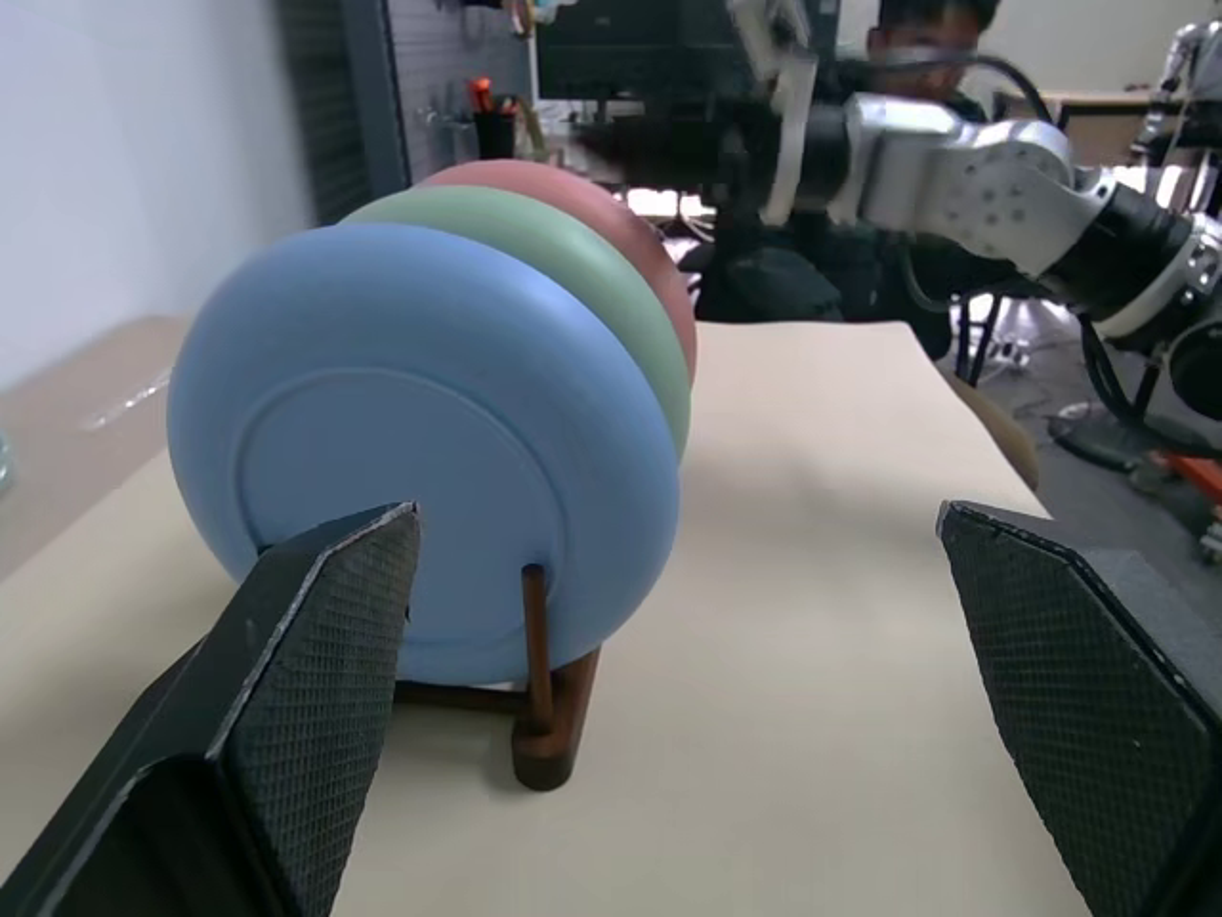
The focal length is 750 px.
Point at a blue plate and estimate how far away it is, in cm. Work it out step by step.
Location: (421, 447)
Edges: (201, 314), (652, 583)
Size in pixels = sqrt((652 - 201)**2 + (583 - 314)**2) = 525 px
True size ~ 17.6 cm
Distance from the camera = focal length * true size / size in pixels = 750 * 17.6 / 525 = 25.1 cm
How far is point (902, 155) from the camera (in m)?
0.359
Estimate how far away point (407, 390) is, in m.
0.230
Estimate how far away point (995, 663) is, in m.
0.088
